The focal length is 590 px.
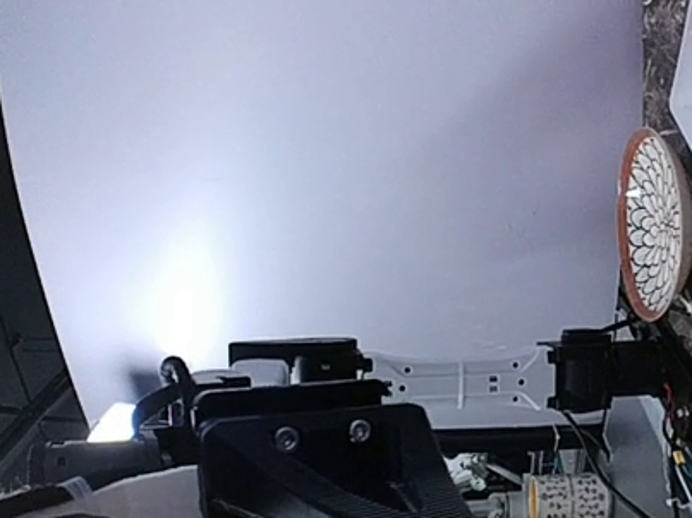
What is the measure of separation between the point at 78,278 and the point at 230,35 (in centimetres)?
47.0

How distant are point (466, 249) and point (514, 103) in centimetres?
21.0

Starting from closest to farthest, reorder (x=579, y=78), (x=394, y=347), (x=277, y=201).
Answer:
(x=579, y=78) → (x=277, y=201) → (x=394, y=347)

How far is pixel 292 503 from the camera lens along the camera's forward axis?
0.404 ft

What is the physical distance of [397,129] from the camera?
75.1 centimetres

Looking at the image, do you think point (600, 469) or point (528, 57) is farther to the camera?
point (600, 469)

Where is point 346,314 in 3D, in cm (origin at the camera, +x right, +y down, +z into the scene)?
(0.0, 8.2, 86.3)

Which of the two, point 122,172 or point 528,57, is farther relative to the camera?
point 122,172

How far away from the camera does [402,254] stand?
0.813 meters

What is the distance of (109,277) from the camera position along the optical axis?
0.900 m

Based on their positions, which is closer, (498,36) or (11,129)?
(498,36)

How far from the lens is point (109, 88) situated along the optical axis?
78.3 centimetres

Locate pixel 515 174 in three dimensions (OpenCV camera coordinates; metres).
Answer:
(0.222, -0.114, 0.749)

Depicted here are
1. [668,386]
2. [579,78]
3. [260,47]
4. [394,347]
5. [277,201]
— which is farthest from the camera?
[394,347]

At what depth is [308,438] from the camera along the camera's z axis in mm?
158

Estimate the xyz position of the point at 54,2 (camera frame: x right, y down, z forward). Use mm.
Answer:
(-432, -380, 743)

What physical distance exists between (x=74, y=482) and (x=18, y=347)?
374.5cm

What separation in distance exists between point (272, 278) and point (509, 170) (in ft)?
1.212

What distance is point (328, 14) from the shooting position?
71.0 centimetres

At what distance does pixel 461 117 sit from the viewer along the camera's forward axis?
733 millimetres

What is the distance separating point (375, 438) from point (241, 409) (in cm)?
4.4

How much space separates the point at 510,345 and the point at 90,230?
67.4 centimetres

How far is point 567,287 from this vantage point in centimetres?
79.6
